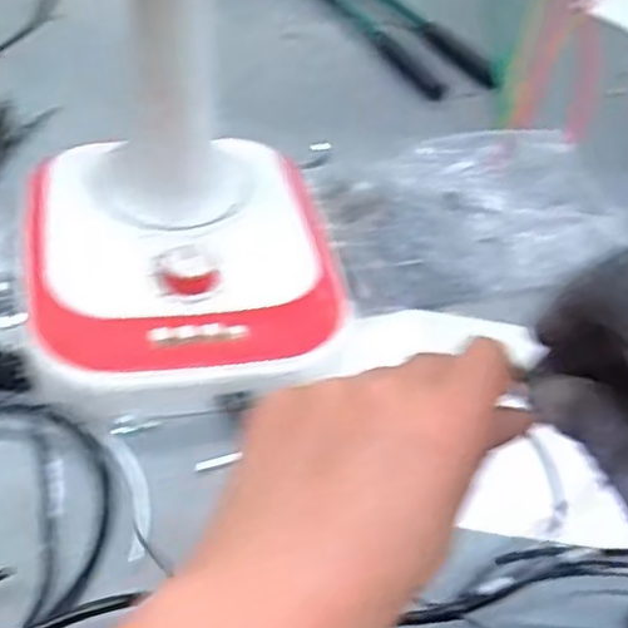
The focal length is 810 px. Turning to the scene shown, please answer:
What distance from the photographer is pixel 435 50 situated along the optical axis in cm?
98.3

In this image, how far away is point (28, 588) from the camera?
46.4 centimetres

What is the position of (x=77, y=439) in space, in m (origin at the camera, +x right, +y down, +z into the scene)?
(-0.165, 0.087, 0.557)

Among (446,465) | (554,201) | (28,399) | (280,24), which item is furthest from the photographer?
(280,24)

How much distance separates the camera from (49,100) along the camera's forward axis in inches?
32.47

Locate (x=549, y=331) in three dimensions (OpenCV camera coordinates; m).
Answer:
(0.079, 0.006, 0.276)

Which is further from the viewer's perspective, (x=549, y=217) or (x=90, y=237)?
(x=549, y=217)

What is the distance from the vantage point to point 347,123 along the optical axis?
862 mm

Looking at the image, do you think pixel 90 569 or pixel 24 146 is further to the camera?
pixel 24 146

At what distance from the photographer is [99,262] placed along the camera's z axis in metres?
0.617

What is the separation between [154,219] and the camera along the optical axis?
0.649 meters

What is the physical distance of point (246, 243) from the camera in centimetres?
64.1

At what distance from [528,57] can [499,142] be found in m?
0.313

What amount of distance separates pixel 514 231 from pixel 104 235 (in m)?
0.371

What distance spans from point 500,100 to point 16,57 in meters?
0.525

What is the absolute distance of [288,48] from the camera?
0.942 metres

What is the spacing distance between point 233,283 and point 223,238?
4.2 centimetres

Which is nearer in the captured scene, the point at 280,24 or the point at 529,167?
the point at 529,167

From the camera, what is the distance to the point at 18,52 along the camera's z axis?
2.839 feet

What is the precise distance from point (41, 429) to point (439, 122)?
53.5 cm

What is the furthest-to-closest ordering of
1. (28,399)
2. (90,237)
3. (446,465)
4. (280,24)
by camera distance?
(280,24)
(90,237)
(28,399)
(446,465)

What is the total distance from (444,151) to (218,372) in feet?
1.049

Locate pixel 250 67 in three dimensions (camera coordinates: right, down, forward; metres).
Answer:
(-0.070, -0.266, 0.896)
